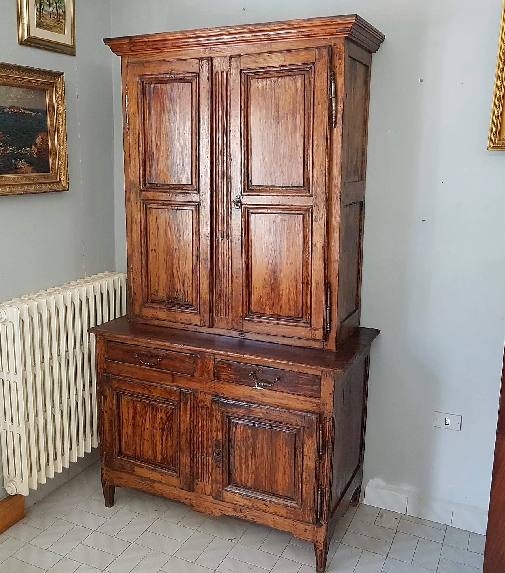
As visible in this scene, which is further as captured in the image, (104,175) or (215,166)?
(104,175)

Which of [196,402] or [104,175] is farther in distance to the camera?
[104,175]

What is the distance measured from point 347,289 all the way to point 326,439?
62 cm

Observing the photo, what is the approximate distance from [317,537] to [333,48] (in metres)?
1.84

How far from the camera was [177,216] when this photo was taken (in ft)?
8.11

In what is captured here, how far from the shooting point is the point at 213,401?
2.35 metres

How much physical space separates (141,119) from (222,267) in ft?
2.37

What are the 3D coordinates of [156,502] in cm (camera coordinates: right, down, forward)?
(-45, 101, 272)

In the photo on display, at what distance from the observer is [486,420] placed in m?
2.45

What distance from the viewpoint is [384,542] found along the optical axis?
96.1 inches

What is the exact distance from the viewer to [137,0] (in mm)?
2832

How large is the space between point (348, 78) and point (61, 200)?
4.66 feet

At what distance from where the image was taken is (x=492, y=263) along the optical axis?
2336 millimetres

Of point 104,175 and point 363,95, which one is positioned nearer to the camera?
point 363,95

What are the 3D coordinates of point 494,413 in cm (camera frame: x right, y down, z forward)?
(102, 53, 243)

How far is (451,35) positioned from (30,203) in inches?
74.0

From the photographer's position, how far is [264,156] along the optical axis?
2.26 meters

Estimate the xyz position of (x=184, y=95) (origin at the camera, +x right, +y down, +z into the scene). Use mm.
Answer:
(-279, -778, 2357)

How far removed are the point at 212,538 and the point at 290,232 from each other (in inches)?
52.6

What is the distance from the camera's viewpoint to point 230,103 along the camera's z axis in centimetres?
227

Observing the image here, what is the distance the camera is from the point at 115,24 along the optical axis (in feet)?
9.52
